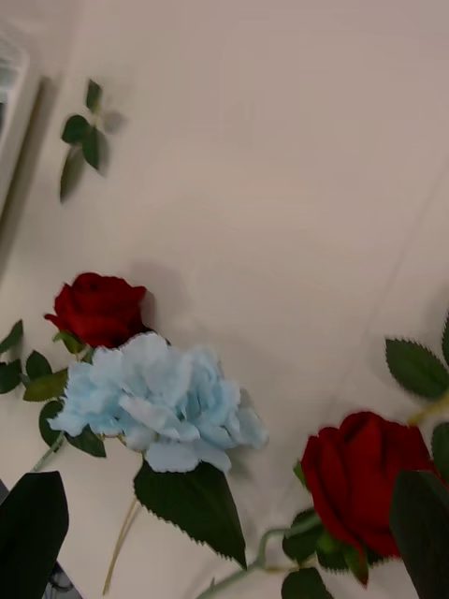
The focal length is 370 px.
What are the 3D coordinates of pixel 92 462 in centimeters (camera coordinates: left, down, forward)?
(14.3, 18.1, 40.8)

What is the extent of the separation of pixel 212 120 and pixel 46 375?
34.0 centimetres

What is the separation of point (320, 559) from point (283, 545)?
0.104 feet

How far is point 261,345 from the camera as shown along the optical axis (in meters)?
0.30

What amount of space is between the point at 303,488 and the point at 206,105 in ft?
1.13

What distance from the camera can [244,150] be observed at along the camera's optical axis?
1.054ft

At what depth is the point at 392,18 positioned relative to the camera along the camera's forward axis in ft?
0.85

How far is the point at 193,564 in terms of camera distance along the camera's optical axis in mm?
328

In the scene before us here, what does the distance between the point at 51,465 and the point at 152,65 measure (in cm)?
47.7

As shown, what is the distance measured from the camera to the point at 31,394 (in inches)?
17.03

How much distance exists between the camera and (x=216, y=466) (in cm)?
27.3

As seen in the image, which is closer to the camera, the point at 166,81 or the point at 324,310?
the point at 324,310

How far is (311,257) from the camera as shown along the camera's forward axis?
0.28 metres

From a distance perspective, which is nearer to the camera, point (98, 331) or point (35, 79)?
point (98, 331)

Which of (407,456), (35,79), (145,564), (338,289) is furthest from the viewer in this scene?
(35,79)

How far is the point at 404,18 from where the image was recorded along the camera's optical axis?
255mm

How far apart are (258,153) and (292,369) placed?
182 mm

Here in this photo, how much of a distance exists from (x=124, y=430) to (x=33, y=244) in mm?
332

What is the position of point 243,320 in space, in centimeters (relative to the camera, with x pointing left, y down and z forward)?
(-2.0, 1.7, 31.3)

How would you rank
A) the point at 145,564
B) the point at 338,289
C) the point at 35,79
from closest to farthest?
the point at 338,289
the point at 145,564
the point at 35,79

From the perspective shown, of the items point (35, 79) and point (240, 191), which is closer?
point (240, 191)

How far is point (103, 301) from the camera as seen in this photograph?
1.085ft

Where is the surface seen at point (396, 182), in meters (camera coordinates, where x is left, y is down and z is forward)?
(-0.122, -0.082, 0.253)
